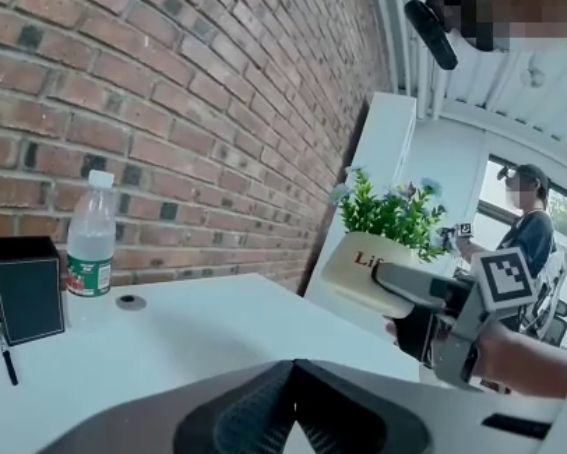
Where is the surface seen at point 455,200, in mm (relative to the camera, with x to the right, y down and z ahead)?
(1746, -309, 1800)

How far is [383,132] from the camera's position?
1125 millimetres

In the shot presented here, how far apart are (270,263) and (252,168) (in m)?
0.439

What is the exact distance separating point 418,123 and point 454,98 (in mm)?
544

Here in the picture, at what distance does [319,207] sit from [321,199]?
4.9 centimetres

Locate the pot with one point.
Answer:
[354, 257]

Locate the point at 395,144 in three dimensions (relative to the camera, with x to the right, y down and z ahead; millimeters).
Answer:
(631, -479, 1090)

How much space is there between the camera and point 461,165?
5.905 ft

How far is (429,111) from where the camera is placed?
190.4 cm

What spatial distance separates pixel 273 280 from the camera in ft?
3.240

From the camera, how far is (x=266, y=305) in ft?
1.730

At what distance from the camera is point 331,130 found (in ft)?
3.264

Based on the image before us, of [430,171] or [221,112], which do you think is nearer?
[221,112]

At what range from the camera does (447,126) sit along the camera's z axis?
1882mm

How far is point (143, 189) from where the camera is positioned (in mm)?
393

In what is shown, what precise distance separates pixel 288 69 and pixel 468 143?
2.314 m

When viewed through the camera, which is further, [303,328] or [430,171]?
[430,171]

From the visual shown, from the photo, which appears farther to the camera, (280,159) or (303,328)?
(280,159)
